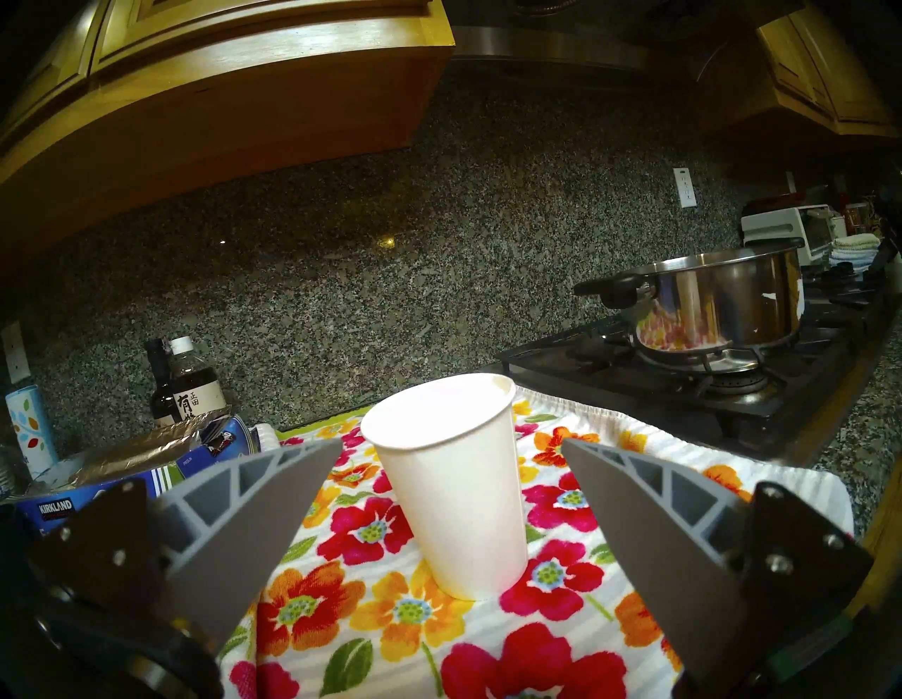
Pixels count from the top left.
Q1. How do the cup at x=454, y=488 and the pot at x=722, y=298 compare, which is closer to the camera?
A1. The cup

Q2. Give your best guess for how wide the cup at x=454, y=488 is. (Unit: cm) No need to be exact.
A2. 6 centimeters

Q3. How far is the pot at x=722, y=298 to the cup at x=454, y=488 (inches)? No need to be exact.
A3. 11 inches

